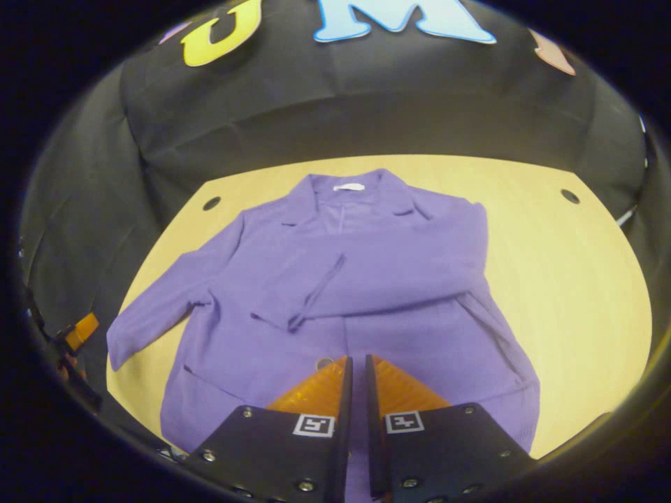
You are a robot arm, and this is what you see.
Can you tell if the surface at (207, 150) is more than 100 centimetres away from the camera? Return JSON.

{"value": false}

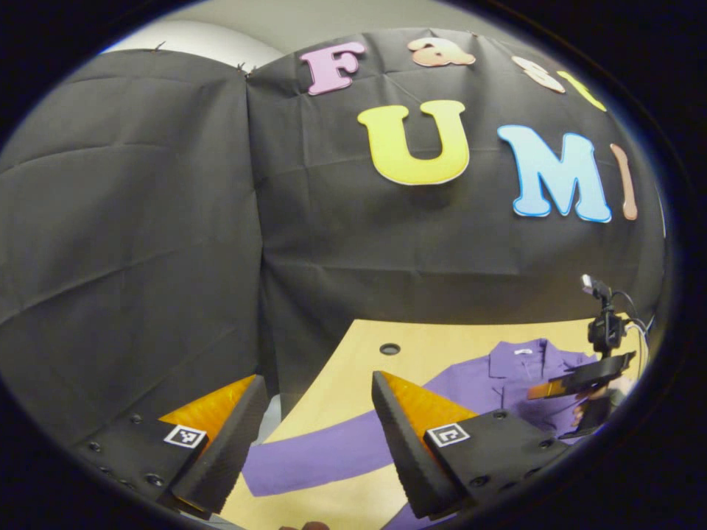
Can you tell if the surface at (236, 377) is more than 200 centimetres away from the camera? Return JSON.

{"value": false}

